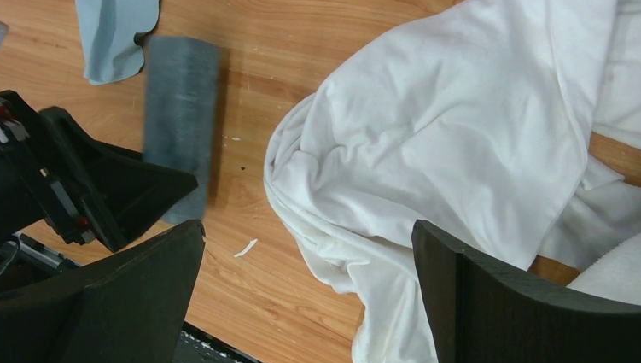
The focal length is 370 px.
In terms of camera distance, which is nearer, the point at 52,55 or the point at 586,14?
the point at 586,14

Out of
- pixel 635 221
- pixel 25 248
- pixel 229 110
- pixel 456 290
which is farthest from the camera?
pixel 25 248

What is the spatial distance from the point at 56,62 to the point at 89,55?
5.9 centimetres

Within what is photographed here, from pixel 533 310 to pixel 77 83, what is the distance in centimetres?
48.9

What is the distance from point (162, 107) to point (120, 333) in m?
0.252

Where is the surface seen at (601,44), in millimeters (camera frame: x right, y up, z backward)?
(163, 79, -210)

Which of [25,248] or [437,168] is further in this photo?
[25,248]

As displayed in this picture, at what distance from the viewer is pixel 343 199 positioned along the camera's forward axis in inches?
10.67

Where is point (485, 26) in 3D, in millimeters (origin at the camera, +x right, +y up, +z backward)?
(104, 97, -229)

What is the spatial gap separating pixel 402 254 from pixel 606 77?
0.172 m

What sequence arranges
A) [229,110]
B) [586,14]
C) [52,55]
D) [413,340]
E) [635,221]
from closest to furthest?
[586,14]
[635,221]
[413,340]
[229,110]
[52,55]

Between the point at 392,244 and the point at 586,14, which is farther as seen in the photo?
the point at 392,244

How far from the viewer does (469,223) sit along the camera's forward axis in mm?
254

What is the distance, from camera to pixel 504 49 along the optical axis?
0.730ft

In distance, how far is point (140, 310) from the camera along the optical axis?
98 millimetres

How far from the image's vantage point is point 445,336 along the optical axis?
11.1cm

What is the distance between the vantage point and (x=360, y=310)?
12.74 inches

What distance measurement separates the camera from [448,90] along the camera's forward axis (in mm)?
238

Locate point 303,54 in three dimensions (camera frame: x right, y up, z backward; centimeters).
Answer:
(-1.4, 10.9, -31.3)

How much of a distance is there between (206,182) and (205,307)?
14.4cm

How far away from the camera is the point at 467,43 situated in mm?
228

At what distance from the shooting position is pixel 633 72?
0.218m

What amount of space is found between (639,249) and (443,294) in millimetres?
149
